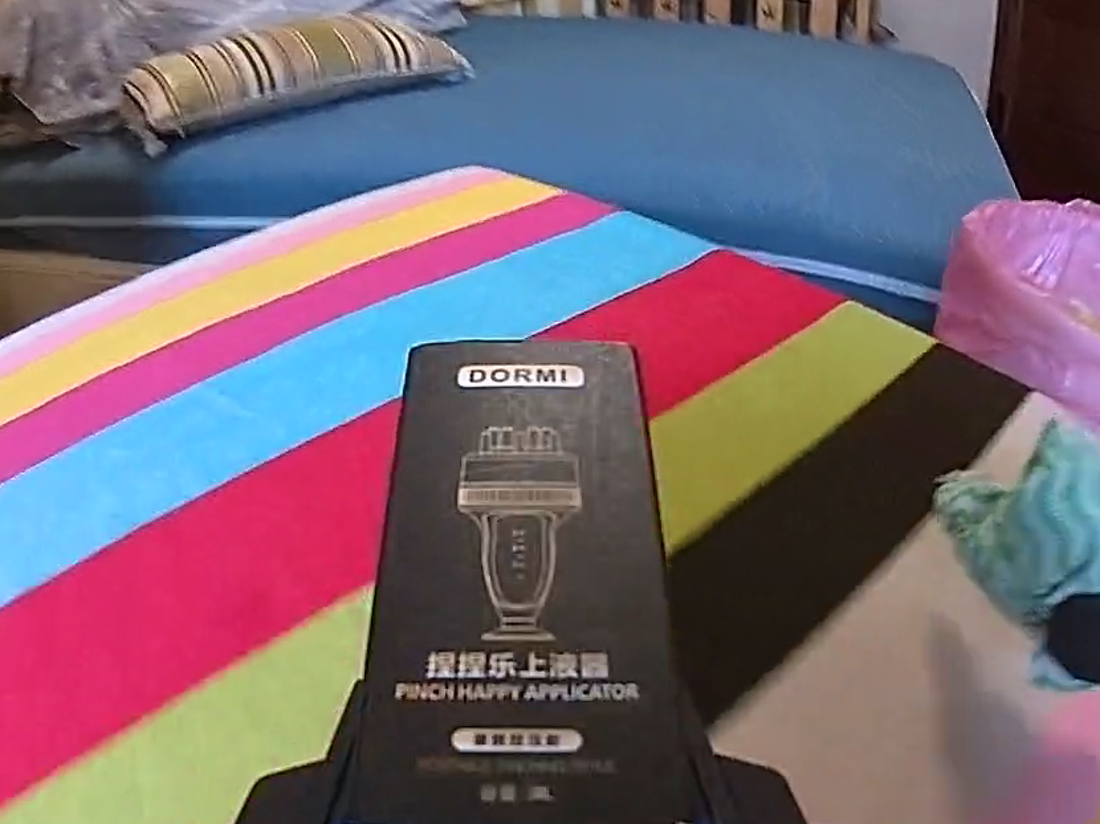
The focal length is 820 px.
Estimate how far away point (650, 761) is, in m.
0.087
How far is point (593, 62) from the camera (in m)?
1.371
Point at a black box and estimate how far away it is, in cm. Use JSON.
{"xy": [520, 753], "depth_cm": 8.7}
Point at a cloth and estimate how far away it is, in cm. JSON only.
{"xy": [1087, 525], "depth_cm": 12.2}
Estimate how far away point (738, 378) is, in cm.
27.2
